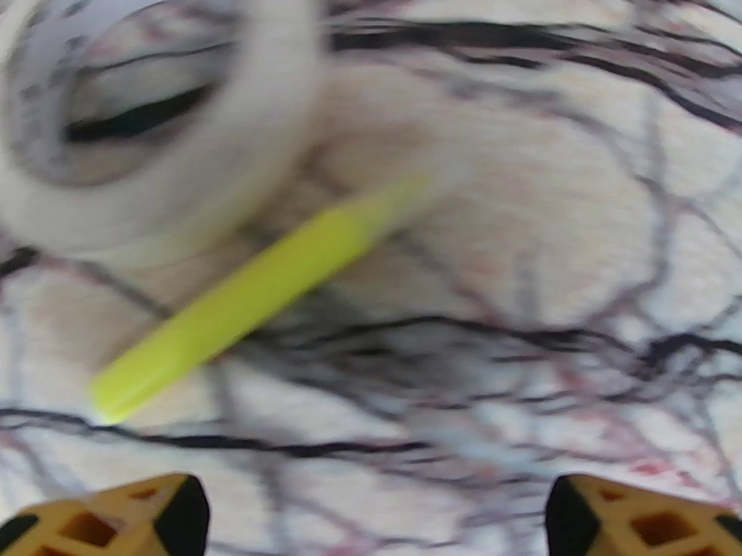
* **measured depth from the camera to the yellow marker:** 13.1 centimeters.
